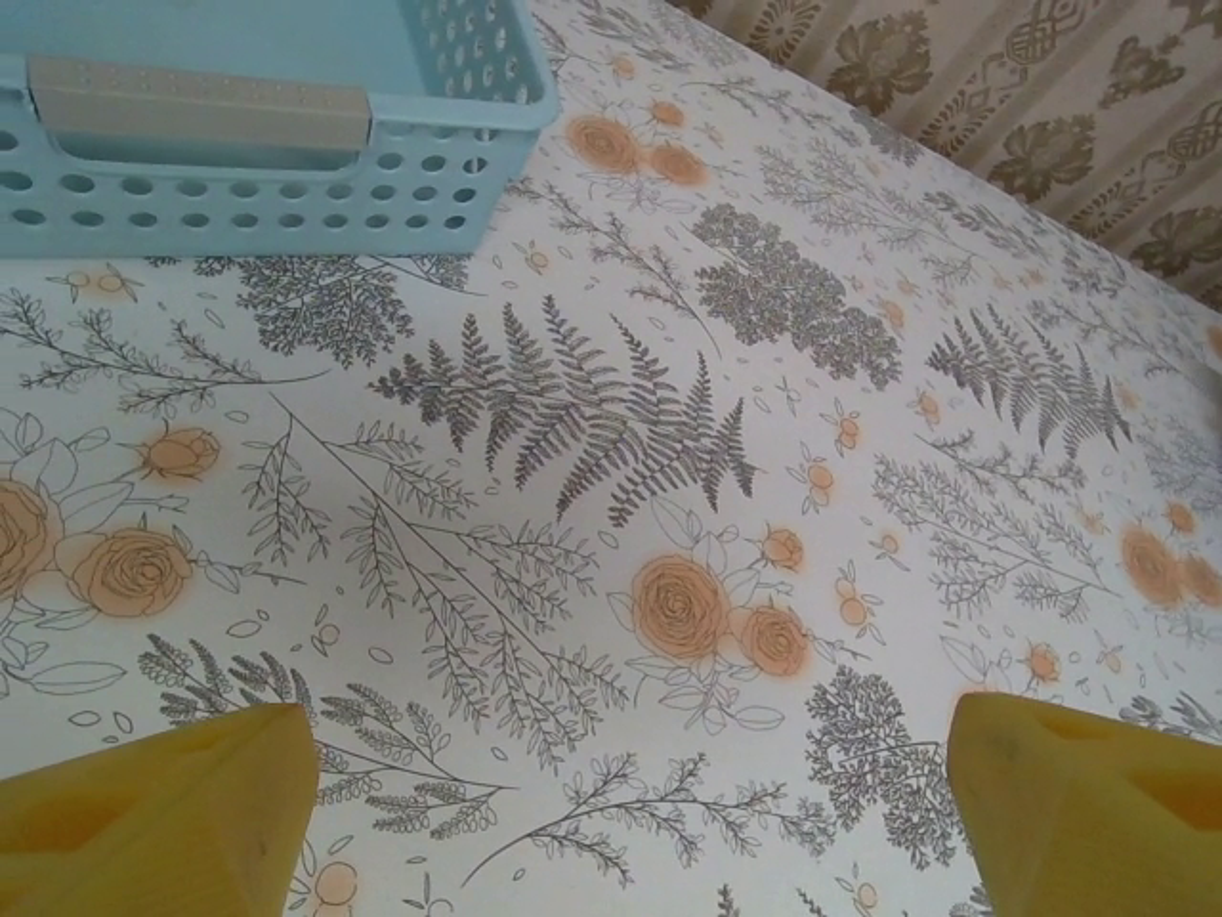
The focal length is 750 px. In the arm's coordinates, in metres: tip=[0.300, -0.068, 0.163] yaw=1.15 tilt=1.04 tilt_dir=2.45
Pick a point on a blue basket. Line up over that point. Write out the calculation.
Blue basket: pixel (249, 153)
Going straight down, the gripper lands at: (420, 822)
Error right in the image ≈ -0.083 m
Error up in the image ≈ 0.174 m
Image right, in the arm's axes = (cos(yaw), sin(yaw)) = (cos(1.15), sin(1.15)) = (0.408, 0.913)
Image up, in the arm's axes = (-sin(yaw), cos(yaw)) = (-0.913, 0.408)
Move = error right × image right + error up × image up = -0.083 × (0.408, 0.913) + 0.174 × (-0.913, 0.408) = (-0.193, -0.005) m
New position = tip + move = (0.300, -0.068) + (-0.193, -0.005) = (0.107, -0.073) m
Length of the move = √((-0.193)² + (-0.005)²) = 0.193 m
Lined up already (within 0.02 m)? 0.193 ≥ 0.02, so no
